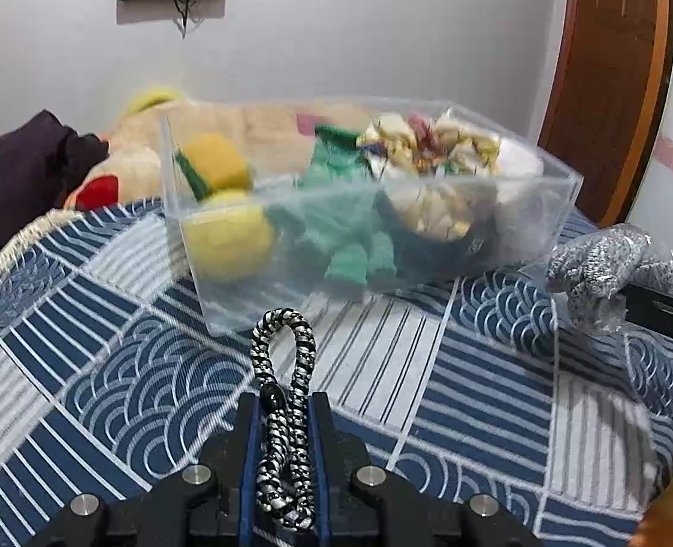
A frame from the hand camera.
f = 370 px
How far into the scene is point (99, 367), counting from the camera (inches)?
Answer: Point (99, 367) has a depth from the camera of 5.9 in.
Range to point (420, 376) (inches)?
Answer: The estimated depth of point (420, 376) from the camera is 6.6 in.
Tell me the distance from the camera to point (383, 117). Answer in inches.
Answer: Measured from the camera, point (383, 117) is 8.8 in away.
Report the depth value at point (174, 123). Answer in inches.
Answer: Looking through the camera, point (174, 123) is about 25.4 in away.
Kindly provide the distance between point (420, 376) and point (383, 117). Answer in inches.
Answer: distance from point (420, 376) to point (383, 117) is roughly 6.3 in
What is the depth value of point (237, 83) (inches)?
Answer: From the viewpoint of this photo, point (237, 83) is 52.4 in away.
Farther one, point (530, 341) or point (443, 541)?
Answer: As for point (530, 341) and point (443, 541), the farther away is point (530, 341).
Tell me how far it is between point (237, 83) and point (443, 541). Answer in inches.
Answer: Between point (237, 83) and point (443, 541), the distance is 62.2 in.
